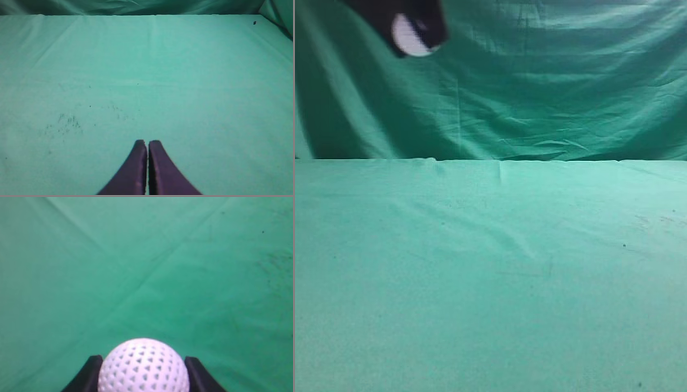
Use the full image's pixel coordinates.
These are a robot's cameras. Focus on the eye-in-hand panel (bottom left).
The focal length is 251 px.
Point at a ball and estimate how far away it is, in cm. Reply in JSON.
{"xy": [144, 387], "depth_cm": 9.1}
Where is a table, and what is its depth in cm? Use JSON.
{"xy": [207, 274], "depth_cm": 29.1}
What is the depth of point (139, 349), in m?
0.100
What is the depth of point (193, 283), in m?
0.288
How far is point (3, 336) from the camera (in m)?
0.264
